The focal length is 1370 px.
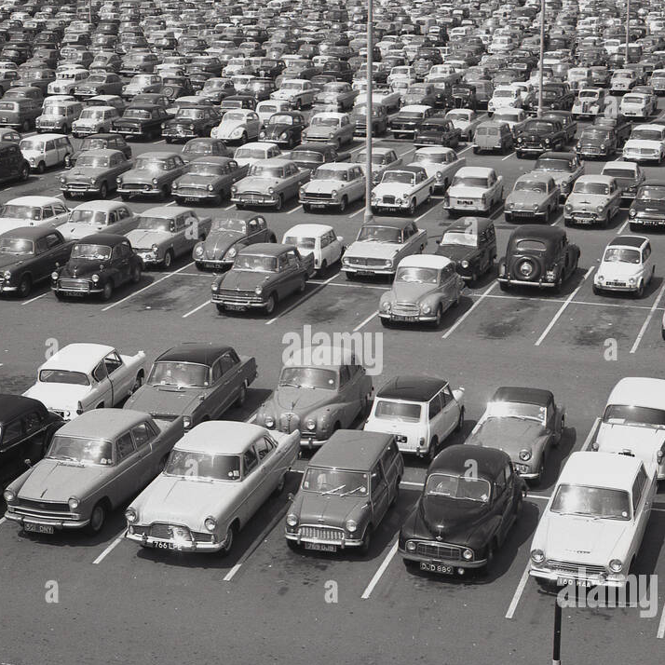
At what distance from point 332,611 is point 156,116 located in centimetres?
4382

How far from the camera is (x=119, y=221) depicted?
39.4 m

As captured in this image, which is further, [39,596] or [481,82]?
[481,82]

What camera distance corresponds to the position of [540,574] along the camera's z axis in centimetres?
1879

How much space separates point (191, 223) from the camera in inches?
1542

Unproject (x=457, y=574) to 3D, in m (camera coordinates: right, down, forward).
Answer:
(1.80, 3.48, 19.57)

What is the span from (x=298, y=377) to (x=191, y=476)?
14.9ft

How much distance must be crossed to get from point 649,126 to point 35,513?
4021 cm

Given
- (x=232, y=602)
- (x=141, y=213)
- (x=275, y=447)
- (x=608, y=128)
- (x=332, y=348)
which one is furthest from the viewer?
(x=608, y=128)

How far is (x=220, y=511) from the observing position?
20.2 metres

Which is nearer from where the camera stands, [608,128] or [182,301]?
[182,301]

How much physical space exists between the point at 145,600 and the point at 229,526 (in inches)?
74.2

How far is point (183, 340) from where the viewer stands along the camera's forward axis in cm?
3104

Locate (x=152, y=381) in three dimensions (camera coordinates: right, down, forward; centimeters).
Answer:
(-336, 91, 2547)

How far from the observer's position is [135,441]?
22.7 metres

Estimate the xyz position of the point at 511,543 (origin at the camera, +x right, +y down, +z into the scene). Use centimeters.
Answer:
(276, 324, 2089)

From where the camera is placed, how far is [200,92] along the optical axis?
2745 inches

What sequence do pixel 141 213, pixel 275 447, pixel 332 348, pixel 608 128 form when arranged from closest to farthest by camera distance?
pixel 275 447 < pixel 332 348 < pixel 141 213 < pixel 608 128

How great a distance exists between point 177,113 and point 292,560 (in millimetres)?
43545

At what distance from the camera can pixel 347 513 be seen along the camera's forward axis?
20.2 meters

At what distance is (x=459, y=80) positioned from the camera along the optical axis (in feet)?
240

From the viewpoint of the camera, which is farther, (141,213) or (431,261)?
(141,213)

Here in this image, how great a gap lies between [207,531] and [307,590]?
1762 millimetres
